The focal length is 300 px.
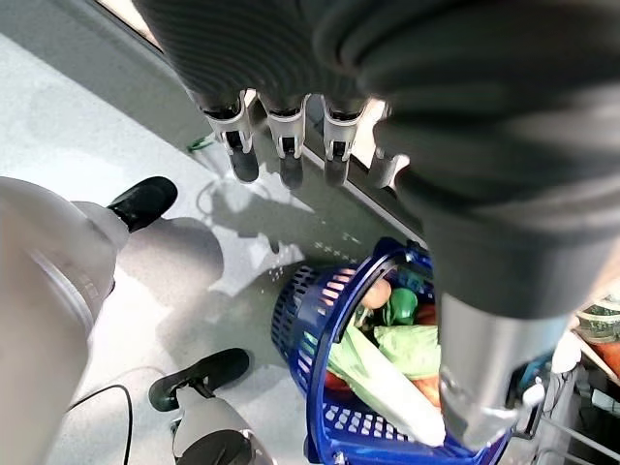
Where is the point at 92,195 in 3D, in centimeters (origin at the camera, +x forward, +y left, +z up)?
(56.5, 41.7, 10.3)

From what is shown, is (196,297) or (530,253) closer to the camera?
(530,253)

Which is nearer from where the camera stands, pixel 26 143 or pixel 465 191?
pixel 465 191

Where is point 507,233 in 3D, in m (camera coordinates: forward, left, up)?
(0.062, -0.039, 0.003)

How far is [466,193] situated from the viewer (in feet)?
0.205

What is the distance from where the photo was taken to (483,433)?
0.319ft

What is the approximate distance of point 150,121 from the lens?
59.0 centimetres

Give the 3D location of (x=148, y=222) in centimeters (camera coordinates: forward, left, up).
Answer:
(56.9, 31.5, 5.2)

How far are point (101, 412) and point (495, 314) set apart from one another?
30.38 inches

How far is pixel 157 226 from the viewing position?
24.13 inches

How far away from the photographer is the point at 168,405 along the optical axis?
56.0cm

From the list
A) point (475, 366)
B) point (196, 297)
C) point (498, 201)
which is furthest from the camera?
point (196, 297)

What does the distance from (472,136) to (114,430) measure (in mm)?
812

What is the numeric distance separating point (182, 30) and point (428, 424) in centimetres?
55.6

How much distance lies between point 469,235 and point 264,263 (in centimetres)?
67.5

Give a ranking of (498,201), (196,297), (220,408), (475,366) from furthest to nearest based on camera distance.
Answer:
(196,297), (220,408), (475,366), (498,201)

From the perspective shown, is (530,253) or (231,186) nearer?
(530,253)

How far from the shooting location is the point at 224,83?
86 millimetres

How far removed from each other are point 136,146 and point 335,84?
0.633m

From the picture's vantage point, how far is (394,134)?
7.2cm

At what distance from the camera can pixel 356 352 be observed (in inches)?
18.23

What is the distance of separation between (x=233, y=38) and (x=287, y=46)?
0.041ft

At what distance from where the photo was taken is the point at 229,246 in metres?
0.679
